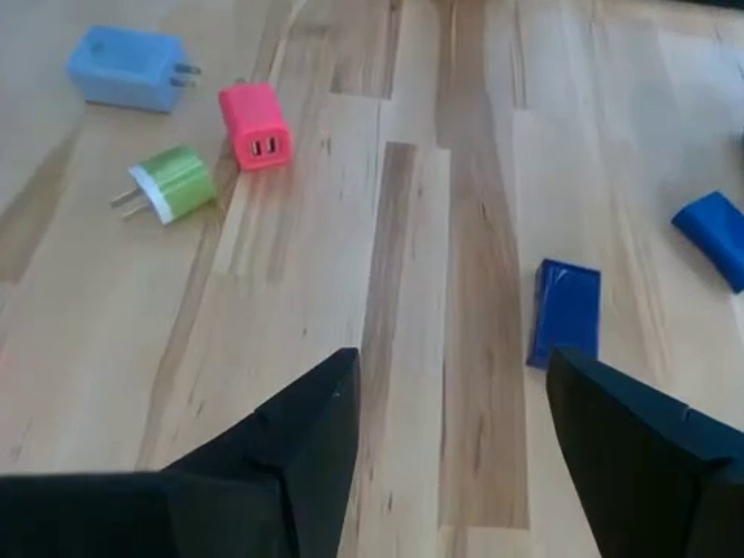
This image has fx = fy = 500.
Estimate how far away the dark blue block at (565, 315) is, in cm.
27.0
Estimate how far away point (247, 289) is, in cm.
27.5
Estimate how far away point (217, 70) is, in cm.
35.3
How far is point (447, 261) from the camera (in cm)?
29.8
